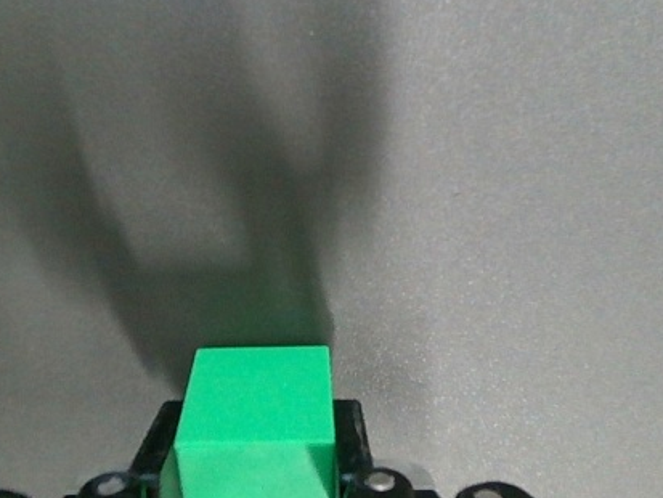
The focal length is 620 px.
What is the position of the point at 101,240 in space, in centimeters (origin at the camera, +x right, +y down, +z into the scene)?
(-5.5, -0.2, 14.6)

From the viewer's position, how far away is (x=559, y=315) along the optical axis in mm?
163

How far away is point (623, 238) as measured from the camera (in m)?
0.154

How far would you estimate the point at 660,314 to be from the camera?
165 millimetres

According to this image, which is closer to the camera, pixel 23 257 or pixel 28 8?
pixel 28 8

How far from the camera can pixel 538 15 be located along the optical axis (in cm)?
12.8

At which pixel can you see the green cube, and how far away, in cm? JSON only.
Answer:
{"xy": [257, 453], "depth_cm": 13.3}

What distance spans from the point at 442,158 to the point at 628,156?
43mm

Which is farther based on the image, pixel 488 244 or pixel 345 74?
pixel 488 244

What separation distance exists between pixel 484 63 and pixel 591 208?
0.147 feet

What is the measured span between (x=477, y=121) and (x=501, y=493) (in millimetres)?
76

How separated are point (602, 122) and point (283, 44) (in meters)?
0.073

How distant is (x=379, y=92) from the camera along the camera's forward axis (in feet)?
0.439

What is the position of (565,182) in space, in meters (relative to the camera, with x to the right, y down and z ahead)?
(0.054, -0.016, 0.146)

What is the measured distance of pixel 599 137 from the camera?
0.141 metres

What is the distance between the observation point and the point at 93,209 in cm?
14.2

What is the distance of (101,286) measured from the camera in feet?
0.498
